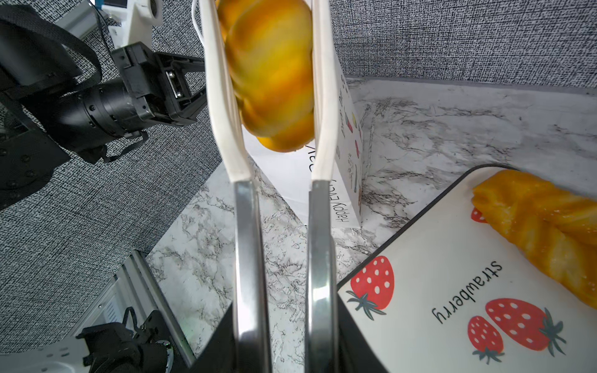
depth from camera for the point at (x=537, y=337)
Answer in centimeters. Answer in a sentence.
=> In this image, the depth of the point at (x=537, y=337) is roughly 23.5 cm.
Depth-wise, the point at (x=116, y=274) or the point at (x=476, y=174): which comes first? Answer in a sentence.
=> Looking at the point at (x=116, y=274) and the point at (x=476, y=174), the camera sits closer to the point at (x=476, y=174).
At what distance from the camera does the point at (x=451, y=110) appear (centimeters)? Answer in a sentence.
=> From the look of it, the point at (x=451, y=110) is 42.2 cm from the camera.
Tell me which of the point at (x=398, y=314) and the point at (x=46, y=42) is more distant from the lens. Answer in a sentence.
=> Comparing the point at (x=398, y=314) with the point at (x=46, y=42), the object at greater depth is the point at (x=398, y=314).
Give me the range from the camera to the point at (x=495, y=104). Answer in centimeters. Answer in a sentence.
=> The depth of the point at (x=495, y=104) is 39.1 cm.
